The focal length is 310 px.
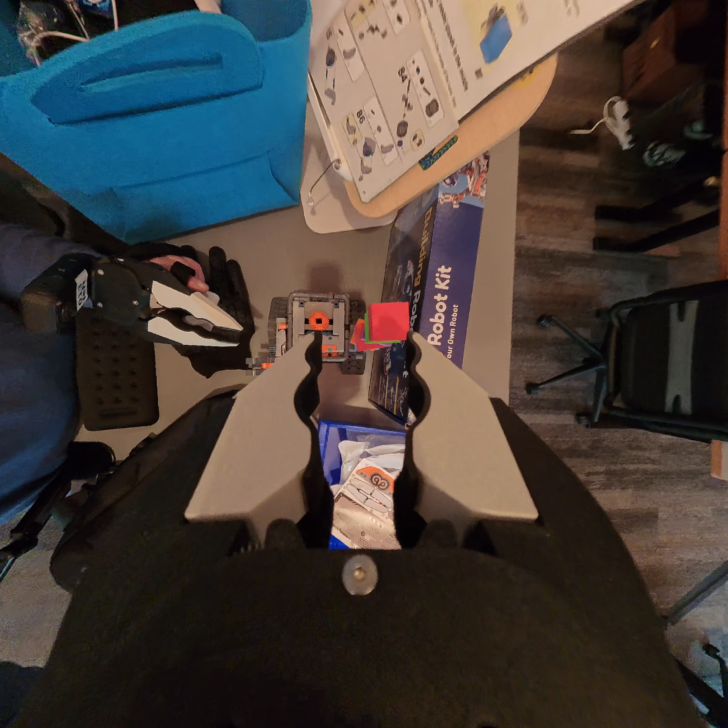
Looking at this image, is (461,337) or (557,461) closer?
(557,461)

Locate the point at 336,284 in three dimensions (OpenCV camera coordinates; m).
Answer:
(-0.050, -0.144, 0.550)

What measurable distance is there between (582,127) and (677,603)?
293.3 centimetres

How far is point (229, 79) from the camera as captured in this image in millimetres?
285

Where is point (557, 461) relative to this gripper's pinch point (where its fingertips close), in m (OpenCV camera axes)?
(0.046, 0.038, -0.079)

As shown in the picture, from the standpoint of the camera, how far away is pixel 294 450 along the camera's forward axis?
7.5cm

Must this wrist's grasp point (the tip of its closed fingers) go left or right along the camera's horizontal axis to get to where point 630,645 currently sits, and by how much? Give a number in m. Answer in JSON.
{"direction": "right", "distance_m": 0.039}

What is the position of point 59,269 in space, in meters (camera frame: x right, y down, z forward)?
(-0.297, -0.092, 0.298)

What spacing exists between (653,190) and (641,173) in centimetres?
12.9

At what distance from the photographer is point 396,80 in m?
0.320

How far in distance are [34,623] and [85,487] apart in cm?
174.5

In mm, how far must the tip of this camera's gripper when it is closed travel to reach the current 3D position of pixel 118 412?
522

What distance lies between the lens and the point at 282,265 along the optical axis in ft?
1.764

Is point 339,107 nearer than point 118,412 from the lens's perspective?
Yes

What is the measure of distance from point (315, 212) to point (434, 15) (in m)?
0.300

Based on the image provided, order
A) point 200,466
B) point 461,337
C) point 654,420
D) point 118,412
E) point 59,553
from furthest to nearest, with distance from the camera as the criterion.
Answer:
point 654,420 > point 118,412 > point 59,553 > point 461,337 > point 200,466

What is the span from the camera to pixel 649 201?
1839 millimetres

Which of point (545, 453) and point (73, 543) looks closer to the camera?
point (545, 453)

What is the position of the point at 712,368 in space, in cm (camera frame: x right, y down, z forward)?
(113.3, 1.4, 99.4)

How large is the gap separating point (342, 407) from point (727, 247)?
5.085 feet

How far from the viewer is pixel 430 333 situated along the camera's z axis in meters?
0.338

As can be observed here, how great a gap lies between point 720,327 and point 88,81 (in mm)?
1548

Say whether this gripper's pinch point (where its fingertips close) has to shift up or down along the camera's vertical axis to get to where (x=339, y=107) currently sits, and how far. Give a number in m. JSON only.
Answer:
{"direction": "up", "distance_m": 0.286}

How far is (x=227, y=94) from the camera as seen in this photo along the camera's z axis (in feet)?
0.989

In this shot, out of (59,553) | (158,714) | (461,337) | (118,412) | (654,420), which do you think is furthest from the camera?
(654,420)

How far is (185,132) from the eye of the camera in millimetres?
314

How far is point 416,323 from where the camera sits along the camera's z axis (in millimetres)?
347
